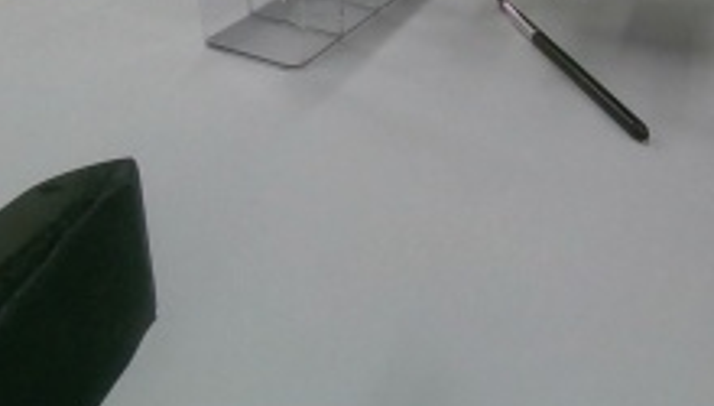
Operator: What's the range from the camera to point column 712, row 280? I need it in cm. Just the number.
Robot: 23.4
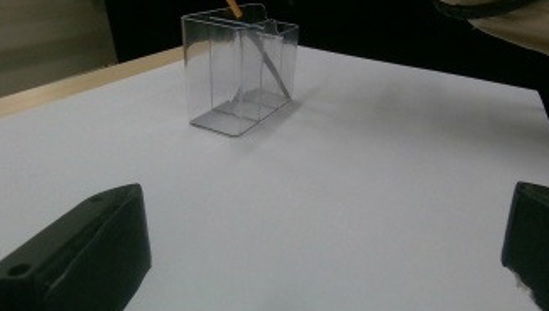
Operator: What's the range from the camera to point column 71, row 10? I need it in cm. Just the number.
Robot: 155.8
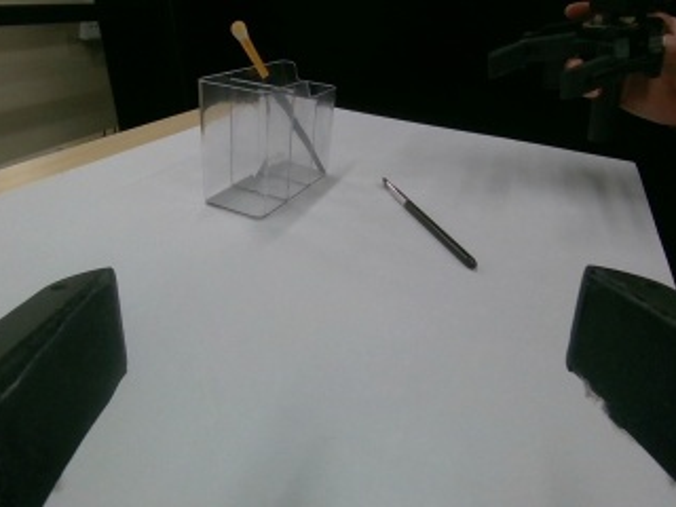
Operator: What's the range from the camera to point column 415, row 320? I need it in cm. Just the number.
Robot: 27.9
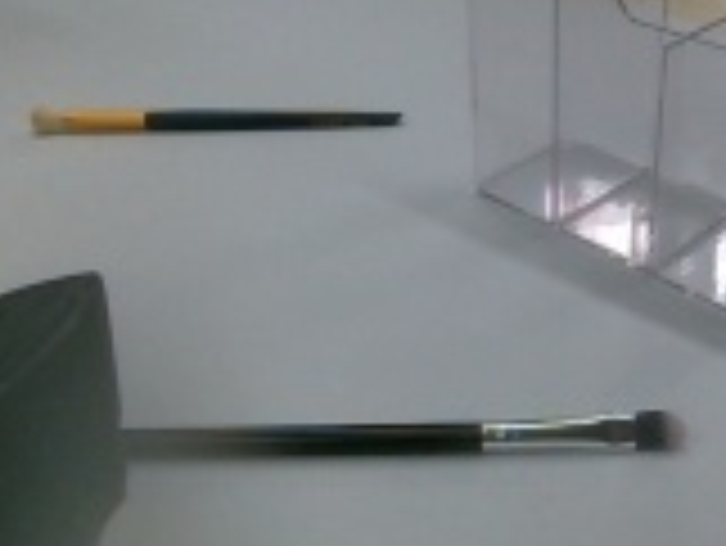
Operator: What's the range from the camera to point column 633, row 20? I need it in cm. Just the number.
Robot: 27.1
